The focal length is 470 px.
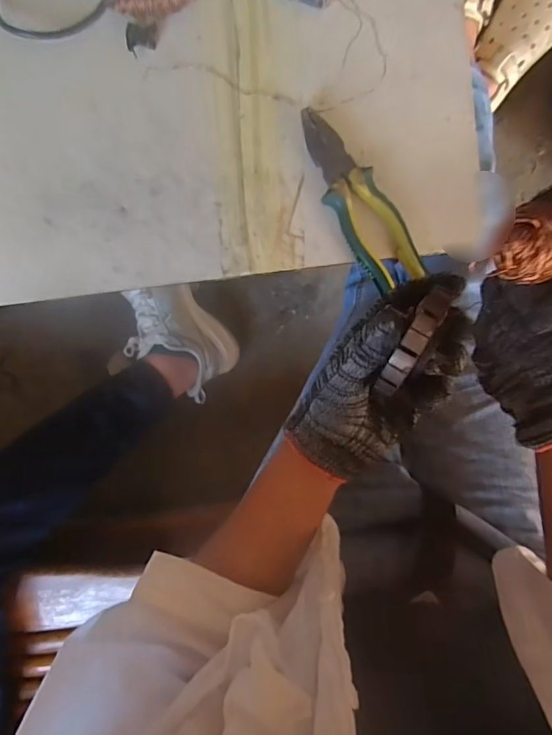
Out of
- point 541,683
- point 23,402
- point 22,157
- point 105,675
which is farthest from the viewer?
point 23,402

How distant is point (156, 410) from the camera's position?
30.68 inches

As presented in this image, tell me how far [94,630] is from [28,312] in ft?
2.545

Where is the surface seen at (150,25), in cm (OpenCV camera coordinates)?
(-11.5, -31.7, 45.8)

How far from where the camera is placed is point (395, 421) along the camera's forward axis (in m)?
0.339

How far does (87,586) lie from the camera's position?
2.056 ft

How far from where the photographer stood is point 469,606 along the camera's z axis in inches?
14.59

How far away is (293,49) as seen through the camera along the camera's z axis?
1.466 ft

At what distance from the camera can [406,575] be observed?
1.269 ft

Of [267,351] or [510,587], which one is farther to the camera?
[267,351]

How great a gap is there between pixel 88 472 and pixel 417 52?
2.130 ft

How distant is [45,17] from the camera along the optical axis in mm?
467

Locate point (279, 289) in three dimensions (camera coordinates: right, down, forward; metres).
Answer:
(0.009, -0.144, 0.893)

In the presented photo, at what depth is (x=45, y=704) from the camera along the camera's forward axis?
0.852 feet

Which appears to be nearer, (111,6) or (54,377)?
(111,6)

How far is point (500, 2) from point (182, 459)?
866 mm

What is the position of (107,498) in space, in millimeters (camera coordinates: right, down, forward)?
(-251, 198, 716)

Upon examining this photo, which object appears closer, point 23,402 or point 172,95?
point 172,95

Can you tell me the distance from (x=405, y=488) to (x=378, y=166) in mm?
304

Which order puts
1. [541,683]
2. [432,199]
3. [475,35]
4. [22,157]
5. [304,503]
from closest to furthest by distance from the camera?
[541,683] → [304,503] → [432,199] → [22,157] → [475,35]

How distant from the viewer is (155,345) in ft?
2.510

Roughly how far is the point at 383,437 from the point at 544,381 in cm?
13.5

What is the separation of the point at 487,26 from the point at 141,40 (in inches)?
22.00
